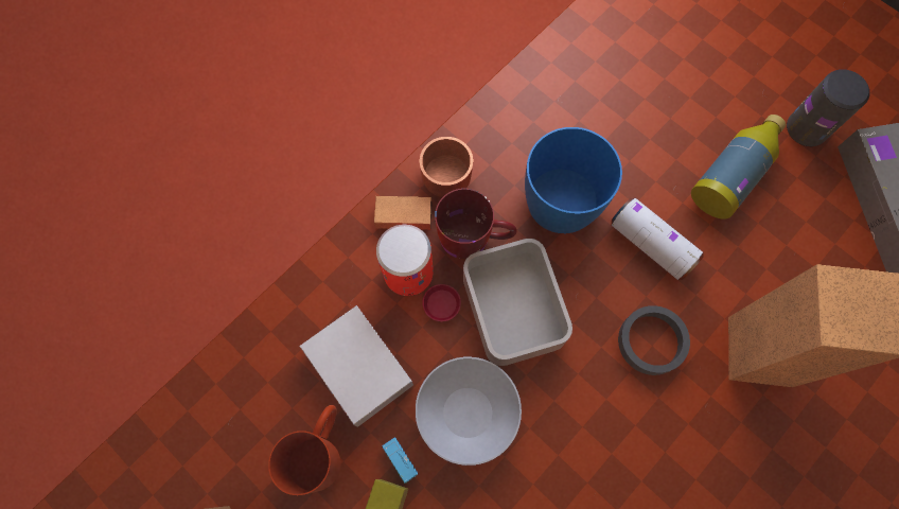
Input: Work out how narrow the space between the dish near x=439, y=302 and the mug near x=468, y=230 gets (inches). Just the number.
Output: 1.8
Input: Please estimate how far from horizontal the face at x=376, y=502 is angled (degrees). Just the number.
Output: 0
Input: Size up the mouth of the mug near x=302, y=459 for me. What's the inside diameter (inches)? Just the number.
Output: 2.9
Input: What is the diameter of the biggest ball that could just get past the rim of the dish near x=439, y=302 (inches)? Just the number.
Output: 2.1
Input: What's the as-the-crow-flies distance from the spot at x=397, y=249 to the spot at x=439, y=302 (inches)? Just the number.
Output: 5.1
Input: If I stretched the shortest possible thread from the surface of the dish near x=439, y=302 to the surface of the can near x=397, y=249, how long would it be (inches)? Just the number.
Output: 0.2
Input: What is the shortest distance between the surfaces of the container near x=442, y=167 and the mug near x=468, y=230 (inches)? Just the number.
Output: 1.0
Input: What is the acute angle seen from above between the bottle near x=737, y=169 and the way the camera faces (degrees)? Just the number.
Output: 42
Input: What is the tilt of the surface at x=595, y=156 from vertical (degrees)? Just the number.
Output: 5
